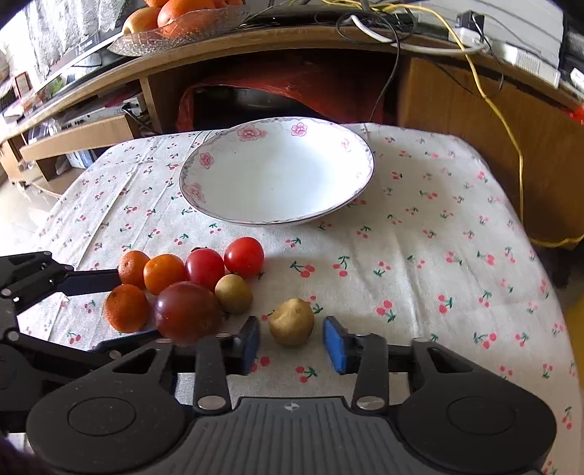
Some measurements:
<question>Determine whether the spot at <332, 392> is located at a distance greater than 20 cm from the camera. (yes/no)</question>
<answer>No.</answer>
<question>Which object has the greater depth, the spot at <221, 54> or the small yellow-brown fruit at <291, 322>?</question>
<answer>spot at <221, 54></answer>
<question>How distant is the white flowered bowl at <277, 170> from the spot at <172, 215>? Answer in centimetres. Roughly is fine. Number only.</question>
<answer>12</answer>
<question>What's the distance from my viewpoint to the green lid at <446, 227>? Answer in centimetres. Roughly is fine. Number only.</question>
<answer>Not in view.</answer>
<question>Point to the cherry-print table, then give the depth in centimetres.</question>
<answer><420, 256>, 20 cm</answer>
